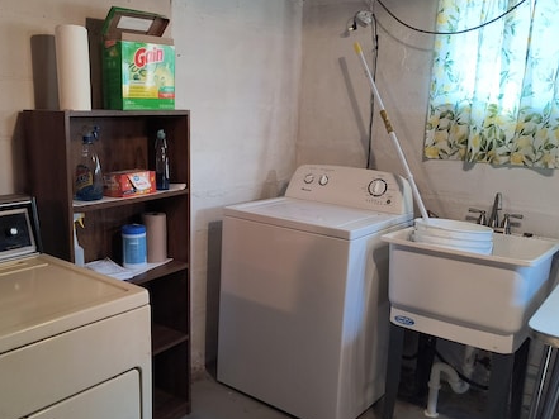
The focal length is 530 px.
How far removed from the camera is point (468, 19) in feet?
7.80

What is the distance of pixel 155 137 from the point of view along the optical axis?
2.19 metres

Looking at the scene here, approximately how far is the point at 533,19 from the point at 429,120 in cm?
58

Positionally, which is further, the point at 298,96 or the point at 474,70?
the point at 298,96

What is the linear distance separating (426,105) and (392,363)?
121 cm

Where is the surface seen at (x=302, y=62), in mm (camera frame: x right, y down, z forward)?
(125, -829, 2991)

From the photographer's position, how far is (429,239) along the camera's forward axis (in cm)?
210

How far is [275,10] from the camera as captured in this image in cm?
279

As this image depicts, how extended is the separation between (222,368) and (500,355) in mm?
1243

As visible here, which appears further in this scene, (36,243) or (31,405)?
(36,243)

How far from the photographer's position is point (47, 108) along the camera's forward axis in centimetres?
186

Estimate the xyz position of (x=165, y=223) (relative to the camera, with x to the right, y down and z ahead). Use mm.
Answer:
(-481, 59, 2199)

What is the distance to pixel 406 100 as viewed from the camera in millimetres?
2651

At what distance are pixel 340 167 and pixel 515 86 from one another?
2.75ft

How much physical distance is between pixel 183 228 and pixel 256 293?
47 cm

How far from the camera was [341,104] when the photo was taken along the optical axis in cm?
287

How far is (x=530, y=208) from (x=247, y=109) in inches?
54.8

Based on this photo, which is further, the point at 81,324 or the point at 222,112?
the point at 222,112

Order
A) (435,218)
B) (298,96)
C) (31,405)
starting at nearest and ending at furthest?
(31,405) → (435,218) → (298,96)

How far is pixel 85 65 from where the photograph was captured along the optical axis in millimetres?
1752

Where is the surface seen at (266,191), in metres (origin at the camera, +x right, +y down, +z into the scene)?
(-0.07, -0.10, 2.95)

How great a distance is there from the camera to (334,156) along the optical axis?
2.94m

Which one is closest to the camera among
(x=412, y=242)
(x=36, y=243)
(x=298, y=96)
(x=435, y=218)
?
(x=36, y=243)
